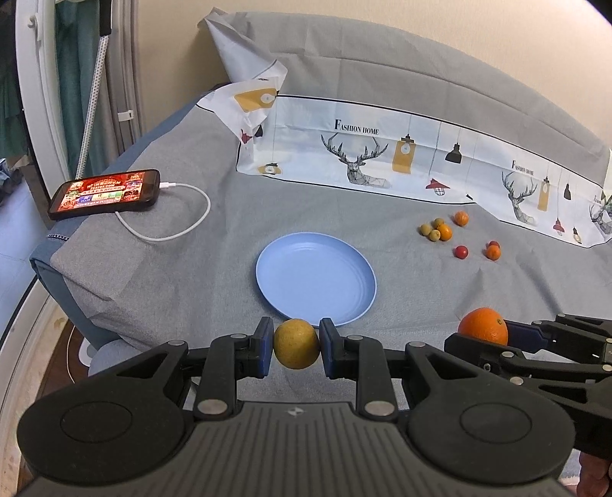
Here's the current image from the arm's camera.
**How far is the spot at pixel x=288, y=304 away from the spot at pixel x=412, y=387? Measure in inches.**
13.6 inches

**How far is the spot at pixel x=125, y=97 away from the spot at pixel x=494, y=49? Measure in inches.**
47.8 inches

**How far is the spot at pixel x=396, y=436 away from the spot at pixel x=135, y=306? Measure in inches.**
10.9 inches

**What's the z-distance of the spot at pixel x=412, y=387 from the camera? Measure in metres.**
0.081 metres

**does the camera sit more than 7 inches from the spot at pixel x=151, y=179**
Yes

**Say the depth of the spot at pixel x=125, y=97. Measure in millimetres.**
642 millimetres

